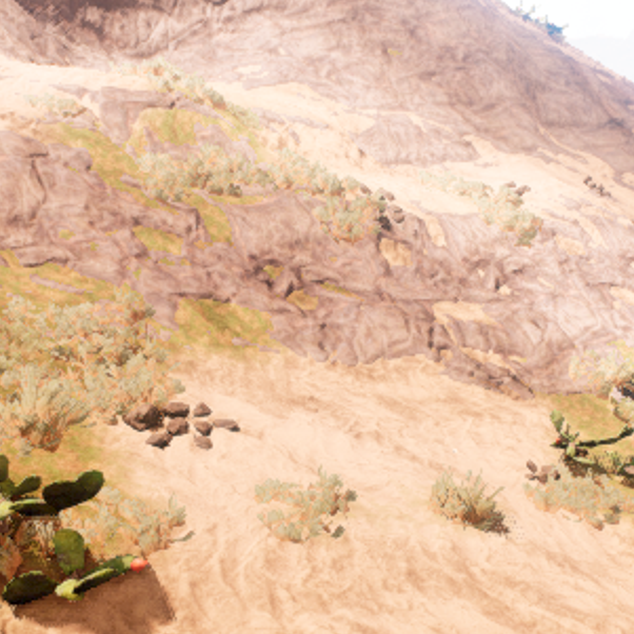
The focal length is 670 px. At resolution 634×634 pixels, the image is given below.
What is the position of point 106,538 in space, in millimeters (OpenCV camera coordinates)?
(-1146, 1216, 3548)

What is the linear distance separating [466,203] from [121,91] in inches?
195

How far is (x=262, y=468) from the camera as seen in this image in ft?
15.7

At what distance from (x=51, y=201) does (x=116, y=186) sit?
2.64 feet

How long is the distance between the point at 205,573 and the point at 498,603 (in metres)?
1.74

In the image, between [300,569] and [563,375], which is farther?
[563,375]

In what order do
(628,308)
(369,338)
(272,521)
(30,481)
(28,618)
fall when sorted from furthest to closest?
1. (628,308)
2. (369,338)
3. (272,521)
4. (30,481)
5. (28,618)

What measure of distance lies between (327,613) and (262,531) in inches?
29.7

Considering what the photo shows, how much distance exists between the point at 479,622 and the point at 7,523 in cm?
258

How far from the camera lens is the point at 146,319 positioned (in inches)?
250

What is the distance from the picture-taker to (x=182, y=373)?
19.4ft

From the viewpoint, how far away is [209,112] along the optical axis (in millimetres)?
9491

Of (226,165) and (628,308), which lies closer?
(226,165)

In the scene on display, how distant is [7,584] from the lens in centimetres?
278

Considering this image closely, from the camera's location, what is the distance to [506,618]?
3710 millimetres

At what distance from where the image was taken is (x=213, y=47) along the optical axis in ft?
46.0

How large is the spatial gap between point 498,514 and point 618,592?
3.26ft

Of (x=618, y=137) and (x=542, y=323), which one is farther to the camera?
(x=618, y=137)

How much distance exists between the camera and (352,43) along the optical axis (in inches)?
566

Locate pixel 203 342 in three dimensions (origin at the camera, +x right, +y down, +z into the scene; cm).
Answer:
(-109, 28, 651)

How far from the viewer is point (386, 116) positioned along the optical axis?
12.8 m

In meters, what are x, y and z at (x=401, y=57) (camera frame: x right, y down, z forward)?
(1.72, -5.12, 14.50)

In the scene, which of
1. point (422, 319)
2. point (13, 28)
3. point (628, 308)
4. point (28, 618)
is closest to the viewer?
point (28, 618)
